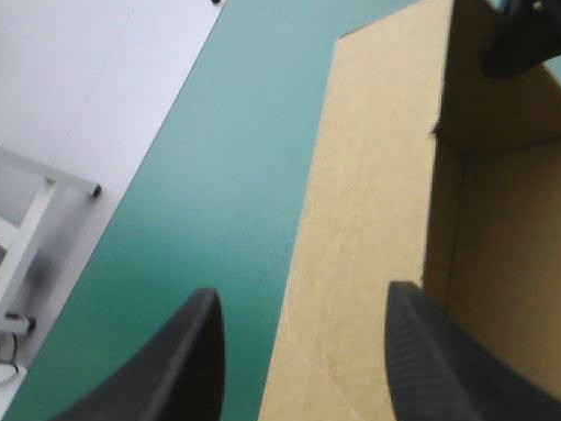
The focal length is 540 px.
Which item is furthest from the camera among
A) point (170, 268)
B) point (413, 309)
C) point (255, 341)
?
point (170, 268)

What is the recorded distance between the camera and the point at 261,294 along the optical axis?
55.8 cm

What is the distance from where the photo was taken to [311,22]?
633 millimetres

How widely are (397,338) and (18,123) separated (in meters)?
3.213

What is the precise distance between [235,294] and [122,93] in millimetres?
2094

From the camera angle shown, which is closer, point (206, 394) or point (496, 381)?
point (496, 381)

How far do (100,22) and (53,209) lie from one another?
1013mm

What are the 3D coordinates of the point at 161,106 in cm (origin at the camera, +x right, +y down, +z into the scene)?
(-49.5, -43.7, 226.9)

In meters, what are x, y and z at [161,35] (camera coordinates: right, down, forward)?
(-0.530, -0.783, 2.420)

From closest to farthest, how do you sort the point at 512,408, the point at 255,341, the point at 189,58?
the point at 512,408 → the point at 255,341 → the point at 189,58

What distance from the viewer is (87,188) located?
2.368m

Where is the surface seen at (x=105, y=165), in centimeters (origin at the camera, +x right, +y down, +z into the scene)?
(-75.7, -19.7, 238.4)

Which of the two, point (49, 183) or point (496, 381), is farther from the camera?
point (49, 183)

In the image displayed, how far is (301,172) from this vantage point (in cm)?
57.6

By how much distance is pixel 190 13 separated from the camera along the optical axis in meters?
2.350

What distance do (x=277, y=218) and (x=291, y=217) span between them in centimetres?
1.8

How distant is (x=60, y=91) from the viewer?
2.791 metres

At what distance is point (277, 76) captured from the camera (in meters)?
0.640

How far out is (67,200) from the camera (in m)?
2.461

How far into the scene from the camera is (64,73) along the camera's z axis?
9.273 ft

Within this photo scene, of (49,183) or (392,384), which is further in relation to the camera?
(49,183)

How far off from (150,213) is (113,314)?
0.422 ft

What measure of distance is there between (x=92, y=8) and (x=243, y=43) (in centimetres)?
250.8
